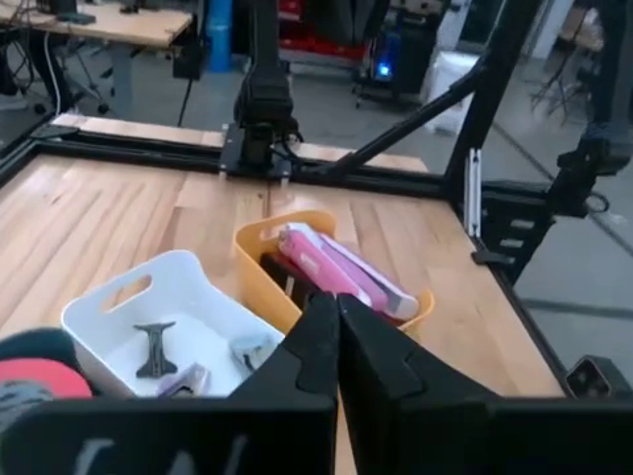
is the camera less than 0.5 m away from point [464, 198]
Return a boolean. False
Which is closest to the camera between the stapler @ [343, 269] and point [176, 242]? Looks like the stapler @ [343, 269].
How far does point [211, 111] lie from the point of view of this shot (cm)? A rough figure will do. Close to 323 cm.
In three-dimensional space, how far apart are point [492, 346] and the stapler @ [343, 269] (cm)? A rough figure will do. Somewhere around 21 cm.
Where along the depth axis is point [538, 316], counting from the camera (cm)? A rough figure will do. It's about 192 cm away.
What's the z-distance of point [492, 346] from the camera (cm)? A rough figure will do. Point [492, 346] sits about 51 cm away.
